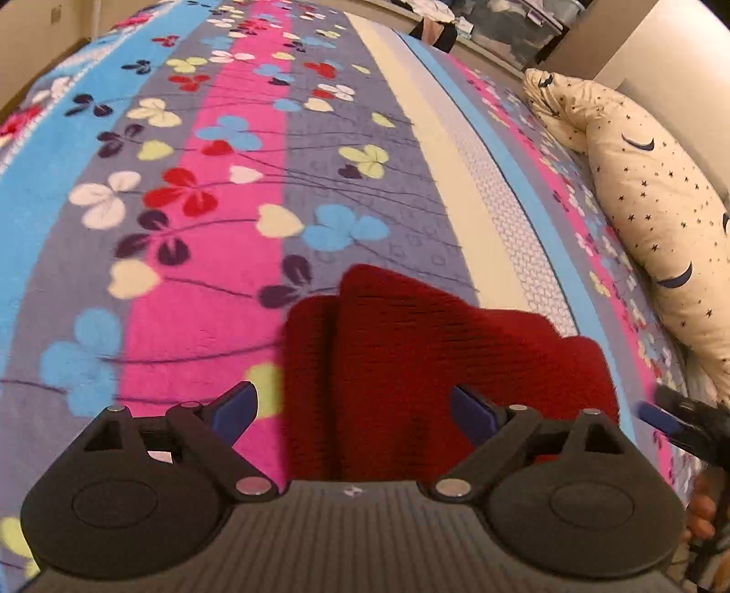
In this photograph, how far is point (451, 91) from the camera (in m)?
0.737

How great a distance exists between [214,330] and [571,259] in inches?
23.02

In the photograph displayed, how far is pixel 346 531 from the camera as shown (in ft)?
0.159

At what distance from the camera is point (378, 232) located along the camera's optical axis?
0.329m

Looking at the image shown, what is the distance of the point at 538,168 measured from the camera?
0.714 m

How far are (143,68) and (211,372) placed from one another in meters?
0.452

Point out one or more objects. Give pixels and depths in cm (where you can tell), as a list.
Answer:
- flowered bedspread (191, 192): 26.4 cm
- dark red knitted garment (434, 360)

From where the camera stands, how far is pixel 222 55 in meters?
0.411

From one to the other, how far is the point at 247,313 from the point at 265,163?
175 mm

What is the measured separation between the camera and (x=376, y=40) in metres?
0.754

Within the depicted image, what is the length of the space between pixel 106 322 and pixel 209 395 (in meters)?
0.088

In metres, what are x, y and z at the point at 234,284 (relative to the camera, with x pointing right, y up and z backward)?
(-0.089, 0.016, -0.239)

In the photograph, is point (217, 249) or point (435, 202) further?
point (435, 202)

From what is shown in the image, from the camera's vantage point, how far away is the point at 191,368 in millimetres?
196

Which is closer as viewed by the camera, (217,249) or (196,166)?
(217,249)

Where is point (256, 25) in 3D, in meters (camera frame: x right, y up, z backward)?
(-0.215, 0.611, -0.530)

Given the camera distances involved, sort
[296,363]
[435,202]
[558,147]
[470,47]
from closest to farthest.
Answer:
[296,363], [435,202], [558,147], [470,47]

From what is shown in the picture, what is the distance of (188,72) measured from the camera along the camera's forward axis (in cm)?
35.6
